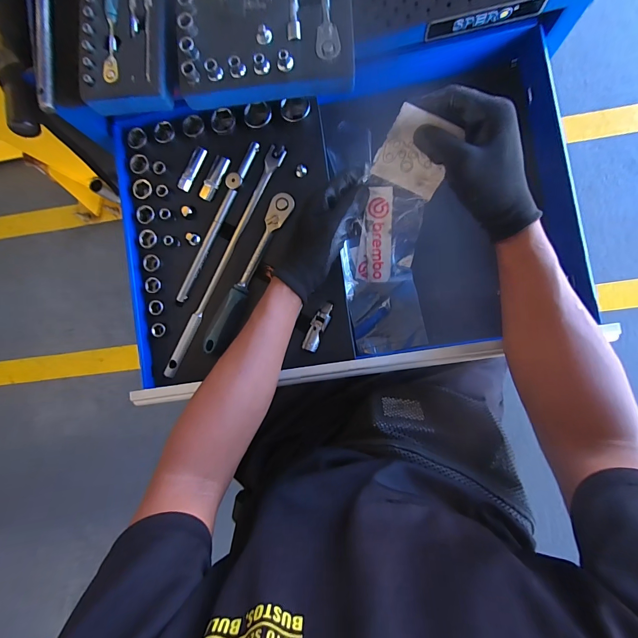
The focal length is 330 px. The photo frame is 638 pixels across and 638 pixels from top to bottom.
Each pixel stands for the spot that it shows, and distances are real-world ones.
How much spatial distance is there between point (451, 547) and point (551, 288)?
0.25 metres

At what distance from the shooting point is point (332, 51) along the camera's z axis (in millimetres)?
351

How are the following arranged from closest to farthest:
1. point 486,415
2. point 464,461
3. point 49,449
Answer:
point 464,461 → point 486,415 → point 49,449

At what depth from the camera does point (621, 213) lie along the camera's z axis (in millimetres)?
1198

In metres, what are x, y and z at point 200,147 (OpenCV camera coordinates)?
(-0.173, -0.250, 0.487)

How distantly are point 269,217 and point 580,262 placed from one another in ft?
1.32

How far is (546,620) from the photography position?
0.19 metres

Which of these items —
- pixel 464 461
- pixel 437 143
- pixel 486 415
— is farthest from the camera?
pixel 486 415

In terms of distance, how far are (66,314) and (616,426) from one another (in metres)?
1.95

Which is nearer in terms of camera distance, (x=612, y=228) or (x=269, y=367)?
(x=269, y=367)

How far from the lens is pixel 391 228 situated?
42.3 centimetres

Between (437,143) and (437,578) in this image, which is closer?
(437,578)

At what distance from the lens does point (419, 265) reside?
0.47m

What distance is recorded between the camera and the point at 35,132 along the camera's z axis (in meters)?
0.49

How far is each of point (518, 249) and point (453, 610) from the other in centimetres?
30.8

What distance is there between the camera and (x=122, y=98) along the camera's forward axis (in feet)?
1.24

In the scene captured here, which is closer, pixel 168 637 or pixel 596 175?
pixel 168 637

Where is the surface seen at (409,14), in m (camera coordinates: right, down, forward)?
(0.101, -0.342, 0.374)

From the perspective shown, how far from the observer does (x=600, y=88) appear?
123.1 centimetres

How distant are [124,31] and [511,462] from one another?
661mm

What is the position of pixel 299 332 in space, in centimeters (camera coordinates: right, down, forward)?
(-2.6, 1.9, 46.2)

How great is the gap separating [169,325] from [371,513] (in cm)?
36.0

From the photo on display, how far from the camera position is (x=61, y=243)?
58.55 inches
